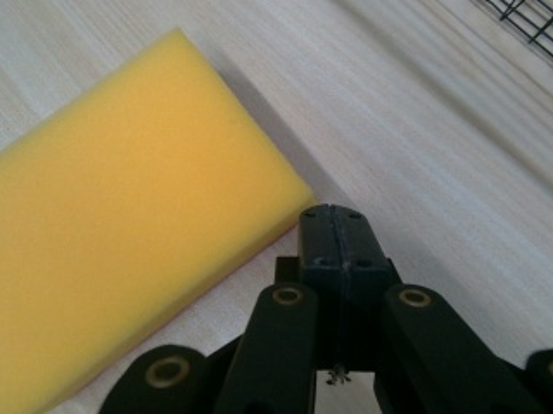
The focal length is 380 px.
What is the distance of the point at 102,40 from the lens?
0.503 ft

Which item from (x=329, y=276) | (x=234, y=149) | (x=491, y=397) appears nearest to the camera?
(x=491, y=397)

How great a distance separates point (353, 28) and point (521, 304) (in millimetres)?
115

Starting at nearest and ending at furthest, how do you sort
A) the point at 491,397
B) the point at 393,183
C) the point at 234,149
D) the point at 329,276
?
the point at 491,397
the point at 329,276
the point at 234,149
the point at 393,183

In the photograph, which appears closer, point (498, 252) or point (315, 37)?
point (498, 252)

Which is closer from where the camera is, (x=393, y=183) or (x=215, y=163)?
(x=215, y=163)

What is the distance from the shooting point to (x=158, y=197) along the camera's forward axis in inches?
4.28

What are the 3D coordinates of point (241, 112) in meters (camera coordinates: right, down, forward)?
(-0.010, -0.027, 0.110)

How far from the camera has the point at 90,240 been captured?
0.357 feet

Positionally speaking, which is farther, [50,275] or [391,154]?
[391,154]

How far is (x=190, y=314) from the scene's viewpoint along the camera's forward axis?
0.428 ft

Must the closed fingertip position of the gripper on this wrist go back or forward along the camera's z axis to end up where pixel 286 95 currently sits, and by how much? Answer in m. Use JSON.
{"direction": "forward", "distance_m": 0.029}

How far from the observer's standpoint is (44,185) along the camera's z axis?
0.372 feet

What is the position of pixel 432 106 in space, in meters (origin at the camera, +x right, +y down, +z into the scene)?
(0.057, -0.037, 0.134)

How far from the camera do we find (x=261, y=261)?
0.131m

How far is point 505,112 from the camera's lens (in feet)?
0.427

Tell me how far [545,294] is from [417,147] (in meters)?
0.064

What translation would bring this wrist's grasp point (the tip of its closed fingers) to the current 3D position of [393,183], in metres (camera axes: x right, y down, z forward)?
(0.028, -0.015, 0.019)

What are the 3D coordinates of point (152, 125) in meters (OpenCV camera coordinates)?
(-0.036, -0.024, 0.112)

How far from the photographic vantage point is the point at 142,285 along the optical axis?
10.5 cm

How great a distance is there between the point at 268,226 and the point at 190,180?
0.026m

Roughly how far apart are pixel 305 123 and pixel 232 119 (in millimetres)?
37

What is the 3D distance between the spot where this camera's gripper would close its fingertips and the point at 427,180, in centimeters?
4.6

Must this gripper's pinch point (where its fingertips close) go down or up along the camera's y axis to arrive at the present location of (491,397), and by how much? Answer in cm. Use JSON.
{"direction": "down", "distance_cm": 1.7}

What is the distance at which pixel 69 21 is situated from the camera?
157 mm

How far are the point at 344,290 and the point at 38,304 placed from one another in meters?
0.086

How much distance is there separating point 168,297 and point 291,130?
2.84 inches
